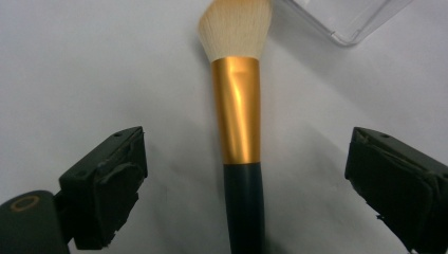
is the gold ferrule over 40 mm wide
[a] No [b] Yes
a
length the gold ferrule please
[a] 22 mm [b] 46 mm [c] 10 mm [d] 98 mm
b
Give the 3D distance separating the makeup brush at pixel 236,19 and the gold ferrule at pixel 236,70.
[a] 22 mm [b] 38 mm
a
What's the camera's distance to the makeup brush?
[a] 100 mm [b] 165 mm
a
